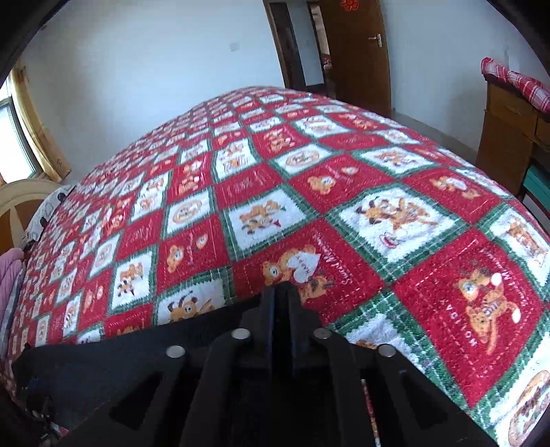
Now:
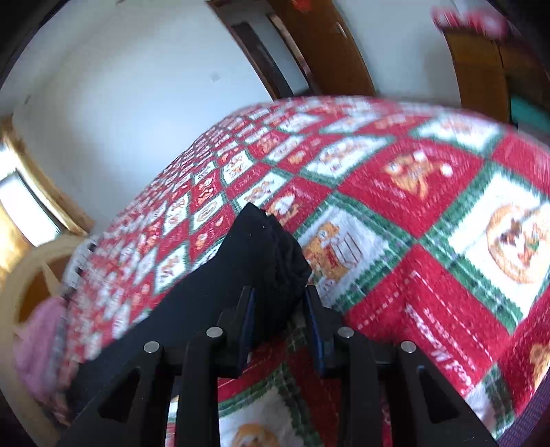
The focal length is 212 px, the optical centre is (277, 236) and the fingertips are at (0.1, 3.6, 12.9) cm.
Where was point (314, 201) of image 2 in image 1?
[352, 288]
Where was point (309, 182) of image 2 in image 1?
[345, 244]
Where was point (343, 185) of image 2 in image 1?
[400, 282]
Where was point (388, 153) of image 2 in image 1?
[460, 253]
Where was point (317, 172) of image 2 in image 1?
[359, 231]
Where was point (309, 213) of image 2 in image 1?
[346, 310]
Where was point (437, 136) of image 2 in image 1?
[509, 248]
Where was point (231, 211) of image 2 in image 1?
[220, 231]
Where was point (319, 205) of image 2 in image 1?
[361, 302]
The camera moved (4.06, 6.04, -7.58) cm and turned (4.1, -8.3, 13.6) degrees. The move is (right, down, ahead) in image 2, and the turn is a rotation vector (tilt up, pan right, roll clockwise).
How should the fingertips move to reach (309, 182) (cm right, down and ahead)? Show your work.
Same point in image 1: (345, 244)
Lens distortion: small
With the camera's turn undone = (345, 244) rotated by (-4.1, 8.3, -13.6) degrees = (383, 239)
Disparity in x = 383 - 309 = 74 px
Pixels from centre = 383 - 277 = 106 px
Depth = (focal length · move right - pixels from centre · move ahead) / disparity = (212 · 4.06 - 106 · (-7.58)) / 74 = (860.72 - (-803.48)) / 74 = 1664.2 / 74 = 22.5 cm
Right of the camera ≈ 3.6 cm
Down from the camera ≈ -5.9 cm
From the fingertips = (right, down, depth) - fingertips = (3.6, -5.9, 22.5) - (0.1, 3.6, 12.9) = (3.5, -9.5, 9.6) cm
Would closing now pinch that exact spot? no
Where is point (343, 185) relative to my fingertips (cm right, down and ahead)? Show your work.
Same point in image 1: (400, 282)
Lens distortion: too large to triangulate
Estimated depth ≈ 17.3 cm
Right of the camera ≈ 5.7 cm
Down from the camera ≈ -4.5 cm
From the fingertips = (right, down, depth) - fingertips = (5.7, -4.5, 17.3) - (0.1, 3.6, 12.9) = (5.6, -8.1, 4.4) cm
Would closing now pinch that exact spot? no
